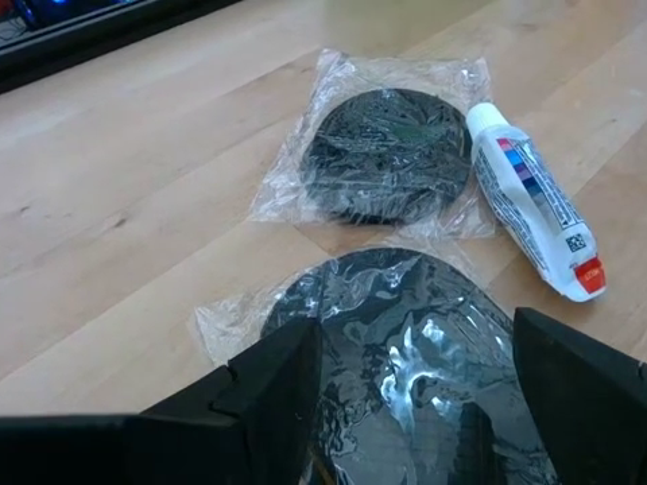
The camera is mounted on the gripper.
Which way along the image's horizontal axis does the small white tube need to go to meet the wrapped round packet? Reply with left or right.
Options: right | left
left
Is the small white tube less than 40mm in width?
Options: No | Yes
Yes
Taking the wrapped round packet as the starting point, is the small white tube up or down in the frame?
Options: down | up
up
